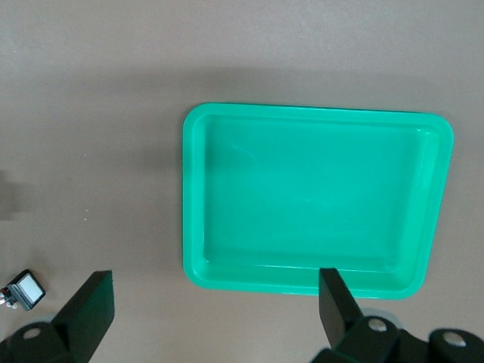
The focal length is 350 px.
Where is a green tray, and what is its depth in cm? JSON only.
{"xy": [296, 191], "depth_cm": 47.7}
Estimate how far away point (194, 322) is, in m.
0.541
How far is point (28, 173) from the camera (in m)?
0.486
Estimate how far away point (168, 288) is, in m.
0.526
